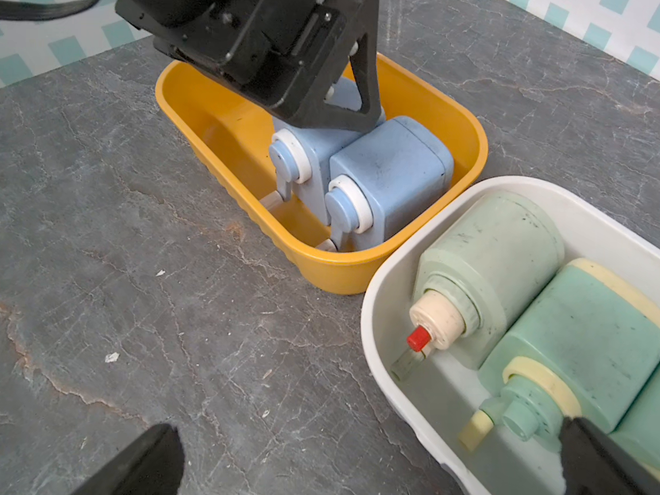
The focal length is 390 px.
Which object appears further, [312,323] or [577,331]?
[312,323]

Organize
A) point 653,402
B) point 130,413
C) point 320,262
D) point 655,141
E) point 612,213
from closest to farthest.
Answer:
point 653,402, point 320,262, point 130,413, point 612,213, point 655,141

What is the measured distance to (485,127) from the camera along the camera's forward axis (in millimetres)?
354

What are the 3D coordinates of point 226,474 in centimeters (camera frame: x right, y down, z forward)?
(-5.6, 11.6, 22.2)

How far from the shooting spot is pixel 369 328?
190 mm

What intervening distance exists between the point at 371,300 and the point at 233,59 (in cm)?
11.9

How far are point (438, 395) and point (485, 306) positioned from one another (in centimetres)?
8.0

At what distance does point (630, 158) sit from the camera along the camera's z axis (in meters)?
0.321

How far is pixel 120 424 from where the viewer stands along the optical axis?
24.1cm

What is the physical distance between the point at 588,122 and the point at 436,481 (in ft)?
1.090

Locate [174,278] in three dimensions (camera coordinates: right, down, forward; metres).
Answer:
(-0.110, 0.020, 0.291)

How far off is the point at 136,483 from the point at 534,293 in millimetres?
173

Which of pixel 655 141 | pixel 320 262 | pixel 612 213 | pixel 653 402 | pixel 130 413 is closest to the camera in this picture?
pixel 653 402

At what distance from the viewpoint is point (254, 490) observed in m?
0.217

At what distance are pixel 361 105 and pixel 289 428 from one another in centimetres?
18.1

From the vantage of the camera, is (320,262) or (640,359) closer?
(640,359)

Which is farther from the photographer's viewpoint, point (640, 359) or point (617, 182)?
point (617, 182)

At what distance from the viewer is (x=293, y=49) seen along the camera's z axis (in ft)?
0.532

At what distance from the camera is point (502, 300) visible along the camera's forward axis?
0.172 meters

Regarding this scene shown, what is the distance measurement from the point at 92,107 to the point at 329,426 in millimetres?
367

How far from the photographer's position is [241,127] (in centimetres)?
36.8

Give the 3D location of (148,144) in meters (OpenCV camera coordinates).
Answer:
(-0.164, -0.088, 0.368)

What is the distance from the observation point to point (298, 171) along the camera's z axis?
25.2 centimetres
